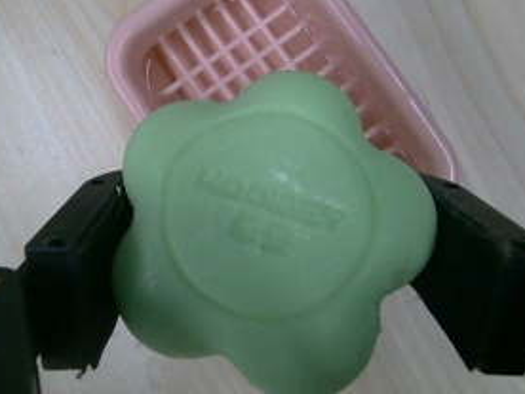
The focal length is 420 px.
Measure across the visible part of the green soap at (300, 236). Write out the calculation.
Real size ≈ 5.4 cm
Edges: (124, 173), (414, 277)
Apparent size = sqrt((414 - 124)^2 + (277 - 173)^2) = 308 px
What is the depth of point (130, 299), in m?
0.07
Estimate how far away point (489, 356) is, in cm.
6.8
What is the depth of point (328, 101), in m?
0.07
